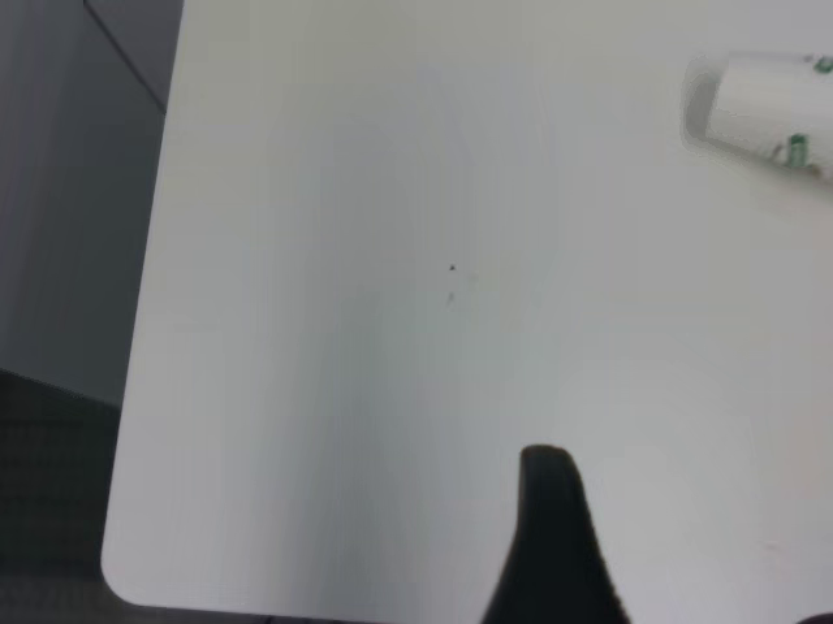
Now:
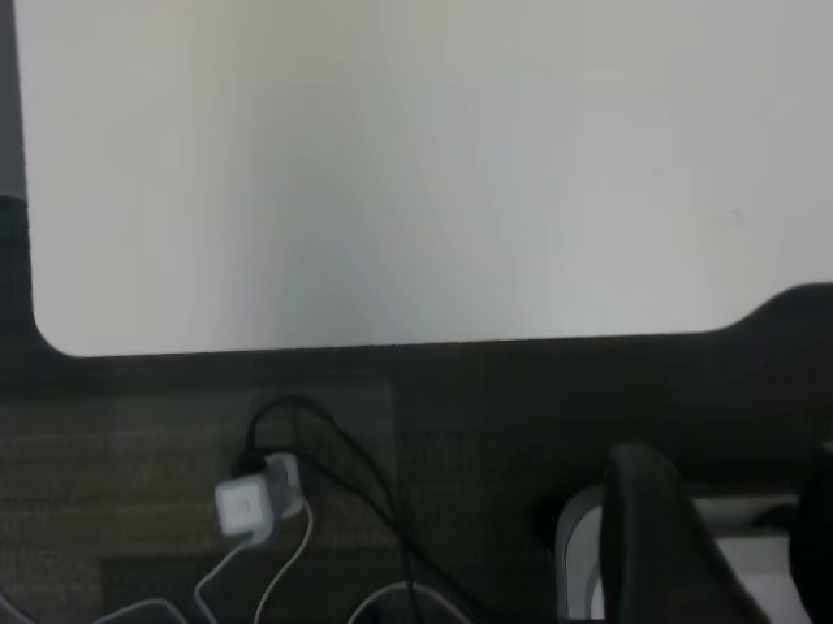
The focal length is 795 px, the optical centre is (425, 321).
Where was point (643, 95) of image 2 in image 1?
[678, 418]
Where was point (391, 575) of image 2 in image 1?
out of view
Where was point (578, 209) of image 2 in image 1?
[615, 516]
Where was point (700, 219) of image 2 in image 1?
[730, 539]
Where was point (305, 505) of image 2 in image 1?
out of view
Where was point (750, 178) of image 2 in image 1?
[776, 506]
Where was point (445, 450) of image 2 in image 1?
out of view
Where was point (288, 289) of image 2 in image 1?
[336, 560]
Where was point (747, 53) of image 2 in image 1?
[774, 392]
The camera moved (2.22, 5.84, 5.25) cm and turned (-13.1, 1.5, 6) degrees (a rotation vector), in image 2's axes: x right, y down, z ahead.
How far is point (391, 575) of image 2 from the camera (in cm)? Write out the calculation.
Match in image 1: out of view, so can't triangulate
Depth ≈ 129.1 cm
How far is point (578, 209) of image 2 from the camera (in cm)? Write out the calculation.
Match in image 1: (615, 516)
Lens distortion: small
Corrected for the turn = (615, 516) rotated by (13.1, -1.5, -6) degrees = (598, 311)
Parallax in y = 311 - 209 = 102 px
Pixels from centre = 311 - 321 = -10 px
Depth = (focal length * move down - pixels from centre * move ahead) / parallax = (795 * 5.84 - (-10) * 5.25) / 102 = (4642.8 - (-52.5)) / 102 = 4695.3 / 102 = 46.0 cm
